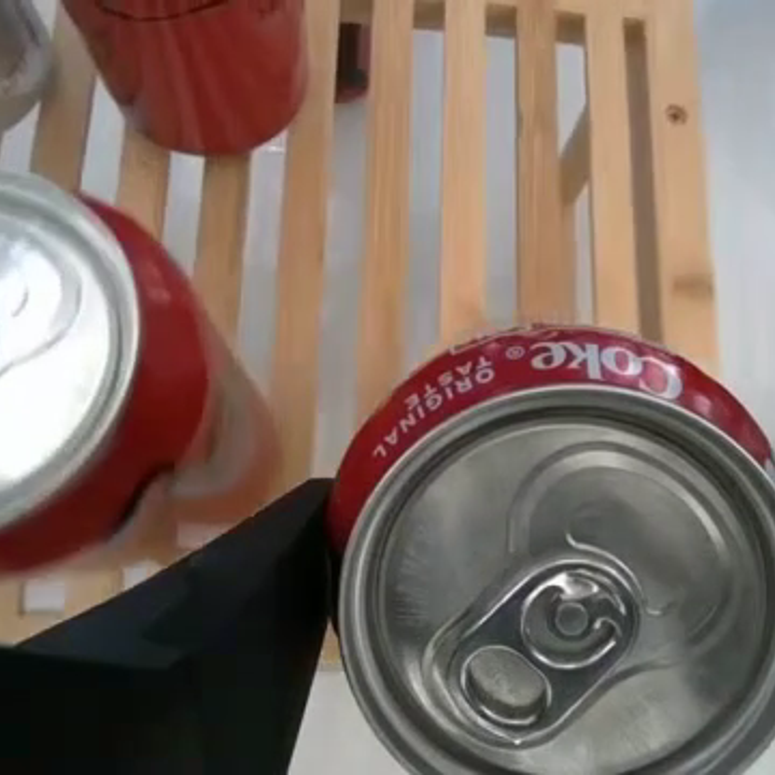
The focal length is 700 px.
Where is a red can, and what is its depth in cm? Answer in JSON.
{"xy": [201, 63], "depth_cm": 18.6}
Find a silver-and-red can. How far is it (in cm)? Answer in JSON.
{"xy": [5, 399], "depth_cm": 9.2}
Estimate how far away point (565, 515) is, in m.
0.085
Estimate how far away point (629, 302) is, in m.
0.248
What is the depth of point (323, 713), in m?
0.358
